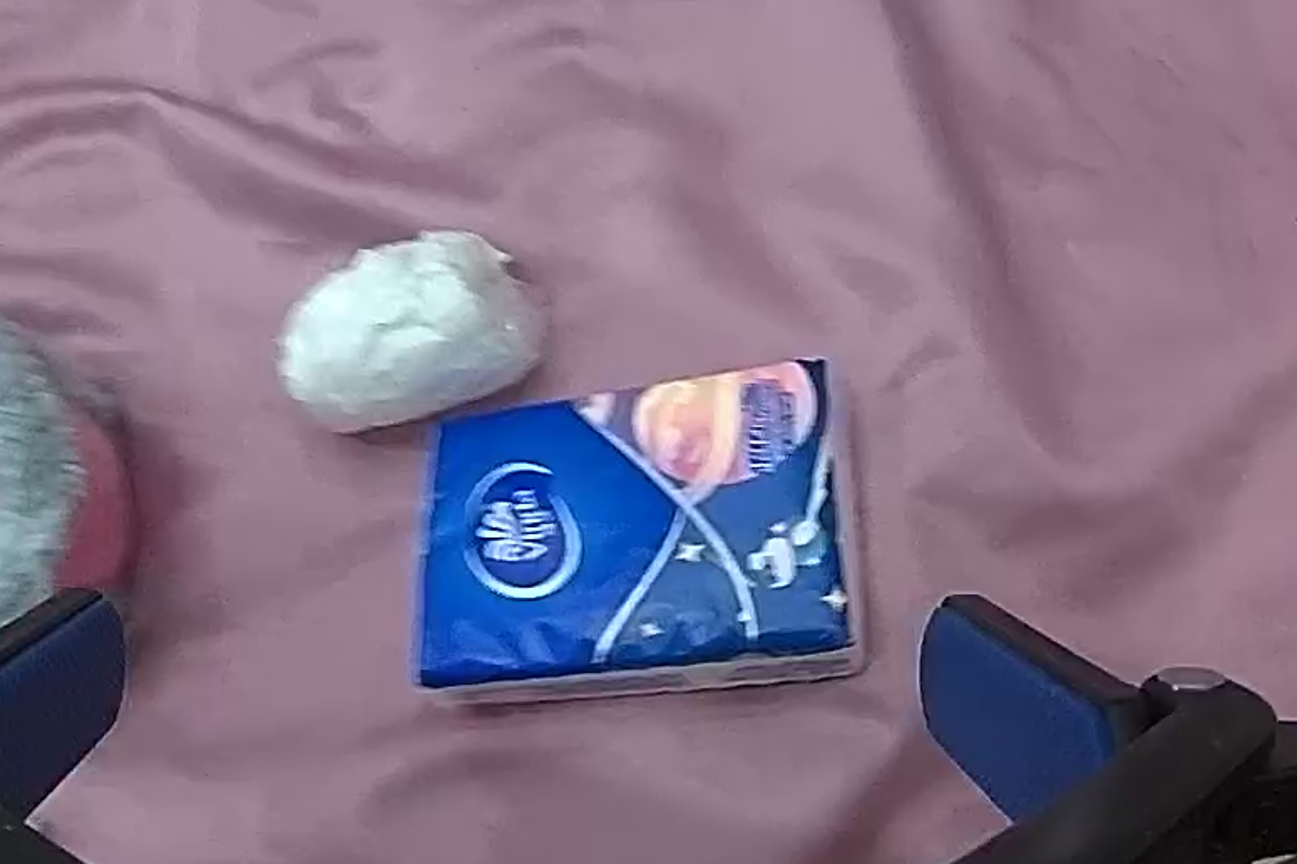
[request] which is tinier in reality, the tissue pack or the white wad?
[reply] the white wad
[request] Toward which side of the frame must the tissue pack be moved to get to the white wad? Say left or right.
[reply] left
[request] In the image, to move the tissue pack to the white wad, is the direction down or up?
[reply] up
